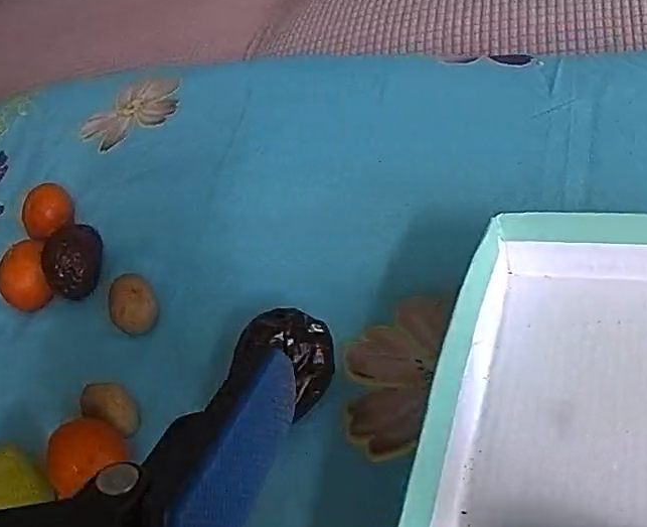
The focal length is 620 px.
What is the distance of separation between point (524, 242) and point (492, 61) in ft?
0.542

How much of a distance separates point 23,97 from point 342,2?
307mm

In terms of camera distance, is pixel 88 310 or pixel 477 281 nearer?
pixel 477 281

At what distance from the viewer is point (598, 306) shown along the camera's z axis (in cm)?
20.4

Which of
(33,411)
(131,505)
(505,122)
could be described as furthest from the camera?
(505,122)

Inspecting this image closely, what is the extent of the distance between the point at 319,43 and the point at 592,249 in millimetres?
319

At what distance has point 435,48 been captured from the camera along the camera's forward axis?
388mm

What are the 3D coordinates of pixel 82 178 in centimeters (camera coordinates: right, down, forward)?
(-16.2, -4.9, 38.2)

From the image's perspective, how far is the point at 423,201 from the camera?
0.900ft

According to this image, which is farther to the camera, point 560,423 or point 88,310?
point 88,310

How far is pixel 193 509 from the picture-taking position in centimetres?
8.1

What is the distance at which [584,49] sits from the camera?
0.337 metres

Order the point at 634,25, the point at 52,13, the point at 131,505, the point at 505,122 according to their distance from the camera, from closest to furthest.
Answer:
the point at 131,505 < the point at 505,122 < the point at 634,25 < the point at 52,13

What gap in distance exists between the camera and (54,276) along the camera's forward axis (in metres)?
0.299

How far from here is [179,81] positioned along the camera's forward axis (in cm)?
42.3

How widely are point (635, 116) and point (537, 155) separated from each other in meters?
0.055

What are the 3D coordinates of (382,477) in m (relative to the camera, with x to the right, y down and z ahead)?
(0.016, 0.071, 0.197)

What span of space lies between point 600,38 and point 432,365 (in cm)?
24.6

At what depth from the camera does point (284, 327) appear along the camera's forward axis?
21.6 cm

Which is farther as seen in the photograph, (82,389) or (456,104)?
(456,104)

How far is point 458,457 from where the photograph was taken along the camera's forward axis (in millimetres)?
178

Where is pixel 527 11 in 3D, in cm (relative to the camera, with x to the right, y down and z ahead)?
(13.1, -16.7, 36.8)

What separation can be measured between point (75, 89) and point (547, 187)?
39.6cm
